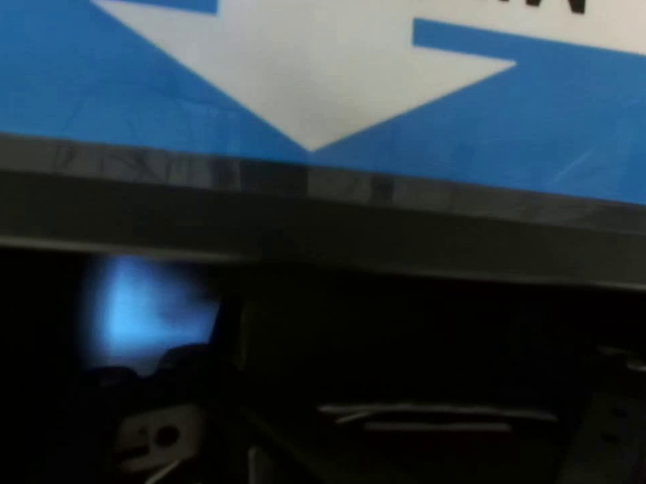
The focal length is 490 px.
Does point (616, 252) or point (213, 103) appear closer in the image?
point (213, 103)

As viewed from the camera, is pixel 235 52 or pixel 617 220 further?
pixel 617 220

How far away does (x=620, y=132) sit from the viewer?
0.130 metres

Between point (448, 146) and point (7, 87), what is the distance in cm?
9.6

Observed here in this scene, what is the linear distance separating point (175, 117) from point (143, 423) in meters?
0.067

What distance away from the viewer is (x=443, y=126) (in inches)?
4.66

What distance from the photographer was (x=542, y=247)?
0.123 meters

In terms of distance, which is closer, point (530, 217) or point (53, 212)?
point (53, 212)

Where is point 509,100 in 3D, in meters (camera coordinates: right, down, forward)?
(0.045, -0.034, 0.123)

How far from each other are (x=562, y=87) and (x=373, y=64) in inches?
1.92

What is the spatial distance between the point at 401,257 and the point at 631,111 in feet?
0.236

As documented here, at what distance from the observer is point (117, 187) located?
0.099 meters

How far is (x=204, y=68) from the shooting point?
0.106 m

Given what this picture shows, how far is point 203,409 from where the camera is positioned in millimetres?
102

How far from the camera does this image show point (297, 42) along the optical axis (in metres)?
0.111

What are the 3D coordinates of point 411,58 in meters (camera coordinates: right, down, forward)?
(0.020, -0.043, 0.118)

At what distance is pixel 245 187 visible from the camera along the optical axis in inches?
4.18

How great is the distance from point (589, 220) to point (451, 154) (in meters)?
0.039

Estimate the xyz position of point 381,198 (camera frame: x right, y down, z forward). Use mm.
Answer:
(13, -10, 113)

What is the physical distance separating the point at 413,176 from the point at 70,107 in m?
0.076

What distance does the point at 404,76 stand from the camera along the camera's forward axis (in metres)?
0.117
